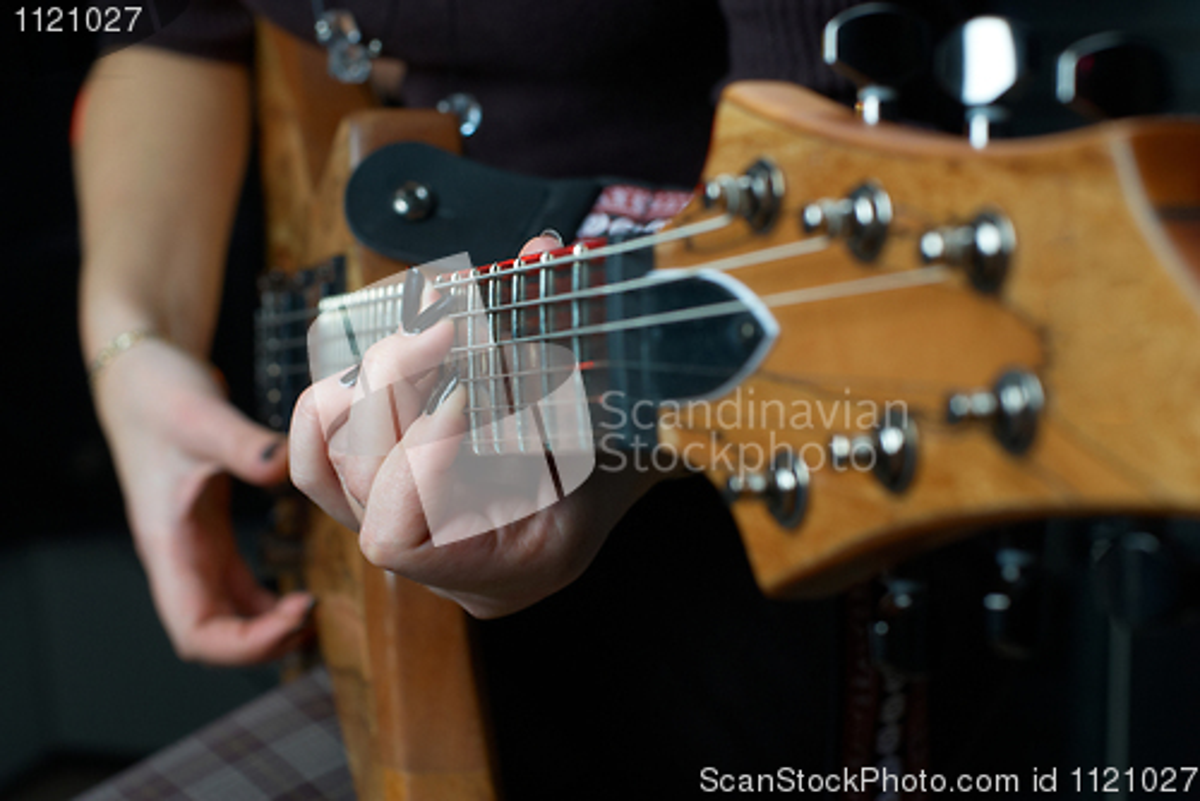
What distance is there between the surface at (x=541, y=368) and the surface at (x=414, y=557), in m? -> 0.078
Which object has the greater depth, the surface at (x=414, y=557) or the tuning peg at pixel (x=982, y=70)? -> surface at (x=414, y=557)
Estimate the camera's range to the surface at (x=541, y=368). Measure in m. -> 0.383
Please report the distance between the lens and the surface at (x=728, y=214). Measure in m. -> 0.340
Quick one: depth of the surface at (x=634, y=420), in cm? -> 37.5
